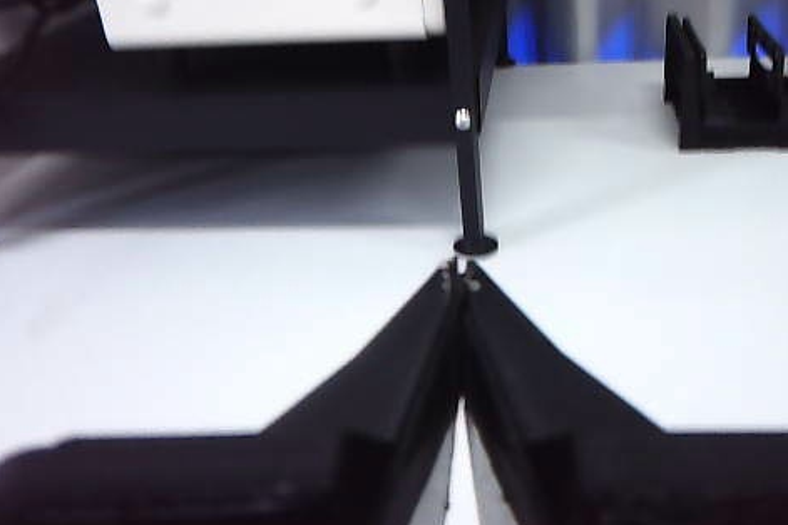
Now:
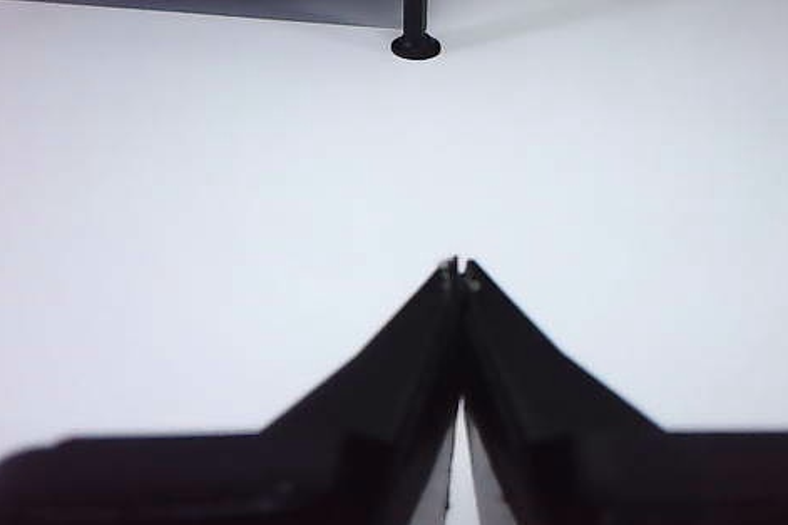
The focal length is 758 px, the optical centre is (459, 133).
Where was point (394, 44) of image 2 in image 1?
[455, 245]
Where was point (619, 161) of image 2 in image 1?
[672, 355]
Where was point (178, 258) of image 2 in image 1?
hidden
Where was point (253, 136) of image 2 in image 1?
[336, 354]
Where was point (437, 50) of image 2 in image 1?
[494, 246]
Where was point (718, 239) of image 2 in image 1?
hidden
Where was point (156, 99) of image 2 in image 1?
[250, 322]
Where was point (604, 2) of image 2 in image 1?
[647, 180]
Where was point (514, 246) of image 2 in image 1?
hidden
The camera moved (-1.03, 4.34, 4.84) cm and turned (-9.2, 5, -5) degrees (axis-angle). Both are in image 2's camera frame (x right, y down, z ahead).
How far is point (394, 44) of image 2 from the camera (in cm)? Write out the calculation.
Same point in image 1: (455, 245)
Lens distortion: small
With the camera's turn undone = (455, 245) rotated by (9.2, -5, 5) degrees = (385, 119)
Parallax in y = 119 − 44 = 75 px
Pixels from centre = 119 − 133 = -14 px
Depth = (focal length × move down − pixels from centre × move ahead) ÷ parallax = (758 × 4.34 − (-14) × 4.84) ÷ 75 = (3289.72 − (-67.76)) ÷ 75 = 3357.48 ÷ 75 = 44.8 cm
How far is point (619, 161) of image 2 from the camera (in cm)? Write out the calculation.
Same point in image 1: (672, 355)
Lens distortion: small
With the camera's turn undone = (672, 355) rotated by (9.2, -5, 5) degrees = (582, 239)
Parallax in y = 239 − 161 = 78 px
Pixels from centre = 239 − 133 = 106 px
Depth = (focal length × move down − pixels from centre × move ahead) ÷ parallax = (758 × 4.34 − 106 × 4.84) ÷ 78 = (3289.72 − 513.04) ÷ 78 = 2776.68 ÷ 78 = 35.6 cm
